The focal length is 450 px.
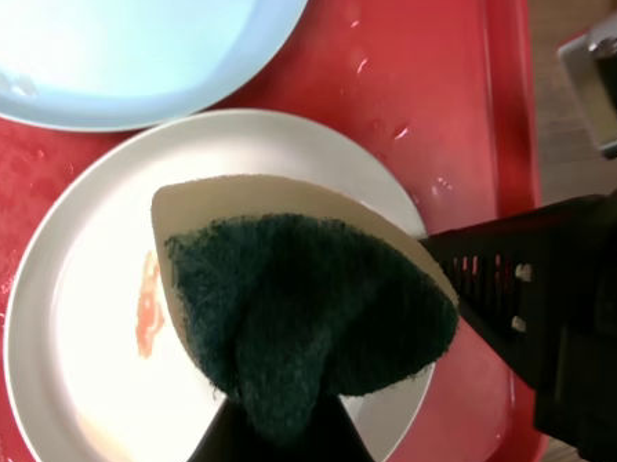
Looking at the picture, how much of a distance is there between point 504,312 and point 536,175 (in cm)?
10.1

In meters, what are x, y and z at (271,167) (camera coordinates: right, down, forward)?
(-0.017, -0.029, 0.202)

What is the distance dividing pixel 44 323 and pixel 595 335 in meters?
0.198

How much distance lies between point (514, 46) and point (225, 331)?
0.772 ft

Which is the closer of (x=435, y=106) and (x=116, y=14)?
(x=116, y=14)

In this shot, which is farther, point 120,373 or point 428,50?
point 428,50

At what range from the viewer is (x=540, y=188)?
0.247 meters

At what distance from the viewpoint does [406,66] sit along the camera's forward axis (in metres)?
0.229

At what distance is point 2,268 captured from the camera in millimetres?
168

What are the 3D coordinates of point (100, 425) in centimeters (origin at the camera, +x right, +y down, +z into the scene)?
(-8.9, 8.3, 18.4)

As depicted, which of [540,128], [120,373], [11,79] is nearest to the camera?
[11,79]

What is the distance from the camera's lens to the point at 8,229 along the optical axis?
0.168m

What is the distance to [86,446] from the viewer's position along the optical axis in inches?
7.17

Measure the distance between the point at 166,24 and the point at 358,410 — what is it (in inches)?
7.89

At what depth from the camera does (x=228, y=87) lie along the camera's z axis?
18.7 cm

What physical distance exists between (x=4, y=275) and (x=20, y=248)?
0.039 feet

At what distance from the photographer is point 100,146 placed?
0.179 metres

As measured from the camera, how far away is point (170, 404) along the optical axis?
0.195 meters

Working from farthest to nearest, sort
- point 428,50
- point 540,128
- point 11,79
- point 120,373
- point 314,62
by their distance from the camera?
point 540,128 → point 428,50 → point 314,62 → point 120,373 → point 11,79

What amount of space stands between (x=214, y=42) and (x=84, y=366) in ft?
0.485

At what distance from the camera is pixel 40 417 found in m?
0.174

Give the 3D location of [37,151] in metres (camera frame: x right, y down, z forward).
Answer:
(-0.107, -0.032, 0.170)
